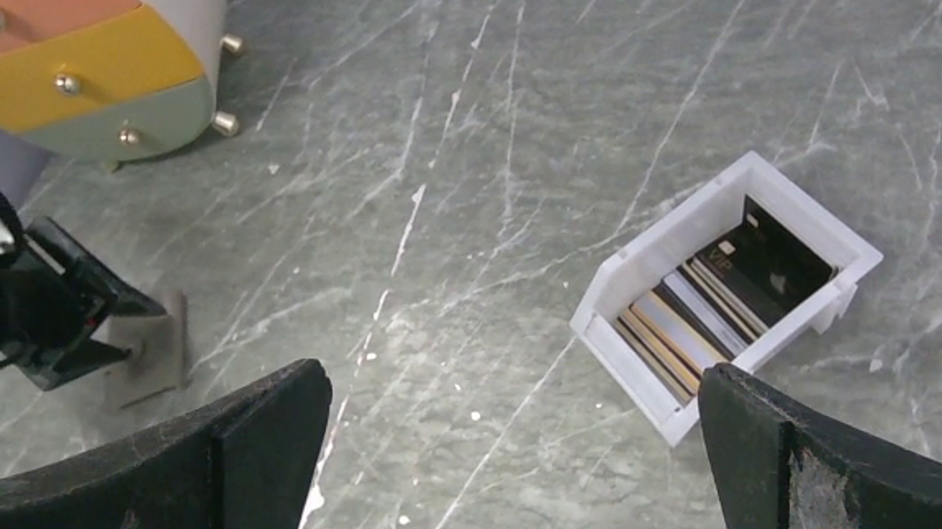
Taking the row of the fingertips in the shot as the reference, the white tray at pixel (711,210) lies above it.
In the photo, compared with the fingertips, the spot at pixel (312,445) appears lower.
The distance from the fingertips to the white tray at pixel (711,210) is 36.4 cm.
